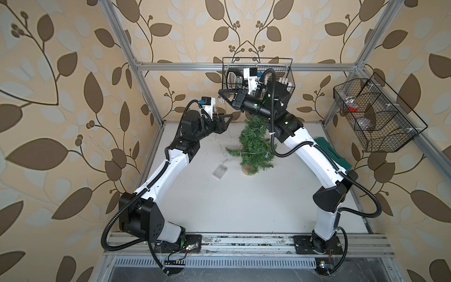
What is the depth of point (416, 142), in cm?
62.2
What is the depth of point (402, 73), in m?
0.706
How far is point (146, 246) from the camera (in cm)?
74.5
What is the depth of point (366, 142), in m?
0.650
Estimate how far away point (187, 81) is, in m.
1.028
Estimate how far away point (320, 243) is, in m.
0.650
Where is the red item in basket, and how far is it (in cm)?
(353, 109), 83.6 cm
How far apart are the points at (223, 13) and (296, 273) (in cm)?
113.8
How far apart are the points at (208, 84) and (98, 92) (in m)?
0.535
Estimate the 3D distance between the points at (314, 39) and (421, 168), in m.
0.700
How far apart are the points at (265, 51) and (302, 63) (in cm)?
21.4
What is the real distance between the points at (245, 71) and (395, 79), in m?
0.674
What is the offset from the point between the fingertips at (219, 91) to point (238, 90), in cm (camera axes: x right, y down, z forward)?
6.6, 0.7, -3.3
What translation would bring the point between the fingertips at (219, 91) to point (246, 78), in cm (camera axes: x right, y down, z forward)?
9.2, -3.2, -3.3
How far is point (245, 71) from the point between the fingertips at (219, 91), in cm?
11.0
